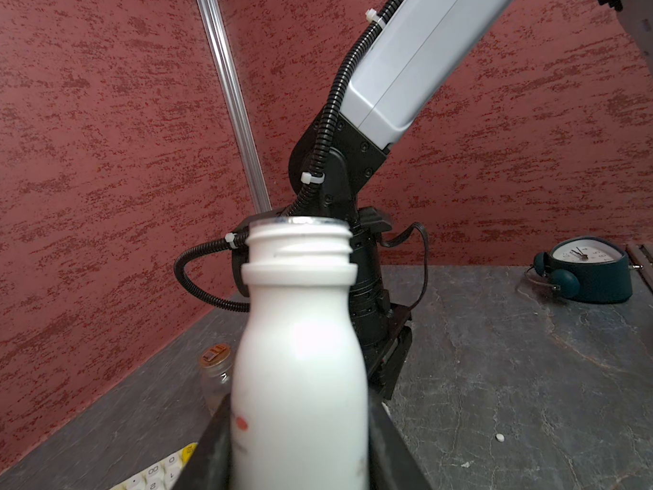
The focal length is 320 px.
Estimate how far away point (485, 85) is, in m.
0.560
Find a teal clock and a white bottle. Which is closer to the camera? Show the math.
Teal clock: at (584, 268), depth ≈ 41.9 cm
White bottle: at (300, 420), depth ≈ 6.7 cm
Depths: 6.7 < 41.9
Closer to the camera: white bottle
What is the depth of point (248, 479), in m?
0.068
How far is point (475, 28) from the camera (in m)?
0.207
